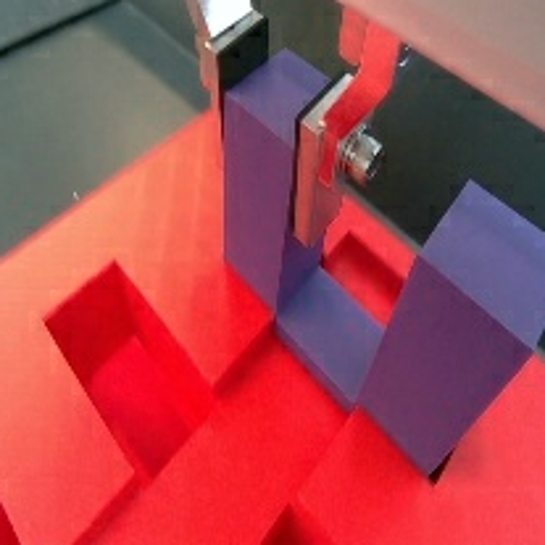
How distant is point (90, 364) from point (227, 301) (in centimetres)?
7.5

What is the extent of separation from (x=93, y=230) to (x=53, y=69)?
20.6 cm

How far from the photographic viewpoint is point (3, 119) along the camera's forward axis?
0.949 ft

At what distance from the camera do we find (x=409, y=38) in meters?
0.073

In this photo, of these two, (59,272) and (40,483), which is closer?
(40,483)

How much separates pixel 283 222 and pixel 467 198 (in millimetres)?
55

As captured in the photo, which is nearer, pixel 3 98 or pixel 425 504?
pixel 425 504

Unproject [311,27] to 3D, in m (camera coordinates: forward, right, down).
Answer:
(0.272, 0.026, -0.122)

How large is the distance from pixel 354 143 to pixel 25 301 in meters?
0.135

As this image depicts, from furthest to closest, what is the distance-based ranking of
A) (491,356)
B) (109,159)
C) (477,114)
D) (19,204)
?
(109,159), (19,204), (477,114), (491,356)

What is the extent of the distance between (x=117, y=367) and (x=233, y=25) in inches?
5.23

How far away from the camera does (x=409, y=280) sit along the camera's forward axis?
11.1 cm

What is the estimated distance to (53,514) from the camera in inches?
4.90

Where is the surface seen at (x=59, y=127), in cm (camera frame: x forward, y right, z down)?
(29.0, -15.5, -7.9)

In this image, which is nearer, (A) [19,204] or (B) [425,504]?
(B) [425,504]

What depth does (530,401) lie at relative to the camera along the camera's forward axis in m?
0.158

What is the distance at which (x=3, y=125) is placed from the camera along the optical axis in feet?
0.941

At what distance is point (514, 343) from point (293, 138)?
0.069m

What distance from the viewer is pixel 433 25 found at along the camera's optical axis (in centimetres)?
6.9

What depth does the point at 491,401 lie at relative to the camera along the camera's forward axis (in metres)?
0.110

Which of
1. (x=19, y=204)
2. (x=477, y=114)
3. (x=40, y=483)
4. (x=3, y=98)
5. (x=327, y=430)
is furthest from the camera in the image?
(x=3, y=98)

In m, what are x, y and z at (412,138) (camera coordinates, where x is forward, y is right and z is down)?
(0.249, 0.084, -0.061)

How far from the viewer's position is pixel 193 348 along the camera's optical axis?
15.6cm
